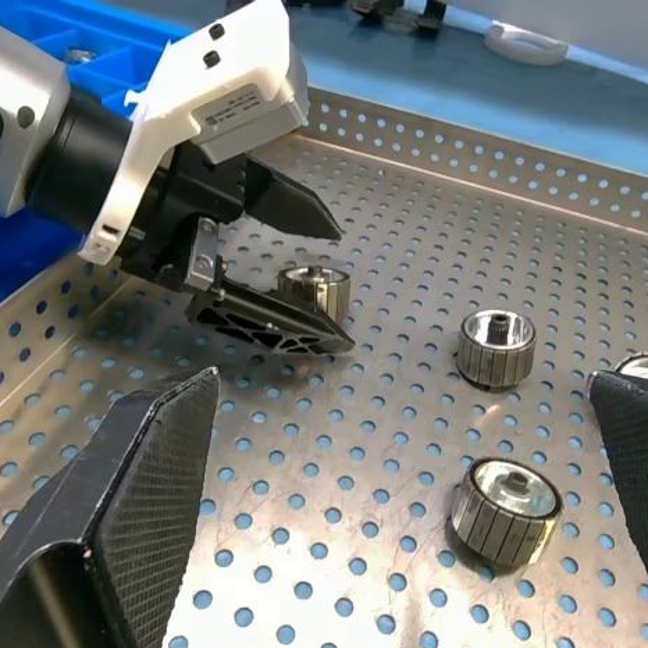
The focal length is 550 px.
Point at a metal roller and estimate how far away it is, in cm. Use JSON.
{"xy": [508, 508], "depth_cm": 19.2}
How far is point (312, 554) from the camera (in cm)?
20.2
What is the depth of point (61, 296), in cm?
25.2
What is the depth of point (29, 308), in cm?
23.5
